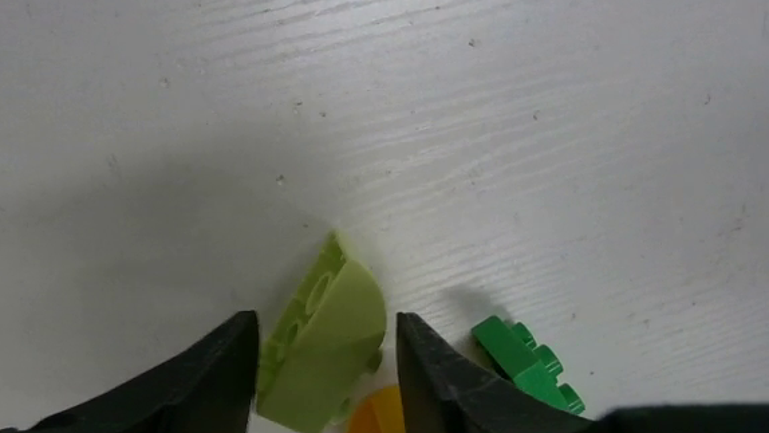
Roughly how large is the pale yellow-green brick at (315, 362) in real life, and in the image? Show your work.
True size ≈ 4.6 cm
Endpoints: (279, 423), (370, 272)
Size in pixels = √((370 − 279)² + (423 − 272)²) = 176 px
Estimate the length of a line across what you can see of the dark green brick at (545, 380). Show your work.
True size ≈ 3.8 cm
Endpoints: (481, 322), (581, 412)
Size in pixels = √((581 − 481)² + (412 − 322)²) = 135 px
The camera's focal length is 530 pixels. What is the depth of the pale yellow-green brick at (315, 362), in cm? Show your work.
Distance from the camera = focal length × true size ÷ size in pixels = 530 × 4.6 ÷ 176 = 13.9 cm
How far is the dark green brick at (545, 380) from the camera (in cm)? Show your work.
Distance from the camera = focal length × true size ÷ size in pixels = 530 × 3.8 ÷ 135 = 14.9 cm
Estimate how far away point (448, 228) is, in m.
0.158
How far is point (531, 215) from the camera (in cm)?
16.1
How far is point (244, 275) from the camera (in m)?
0.155
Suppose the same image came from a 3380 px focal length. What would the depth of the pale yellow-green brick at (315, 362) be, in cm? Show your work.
Distance from the camera = focal length × true size ÷ size in pixels = 3380 × 4.6 ÷ 176 = 88.3 cm
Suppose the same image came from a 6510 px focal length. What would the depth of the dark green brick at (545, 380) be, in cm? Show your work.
Distance from the camera = focal length × true size ÷ size in pixels = 6510 × 3.8 ÷ 135 = 183.2 cm
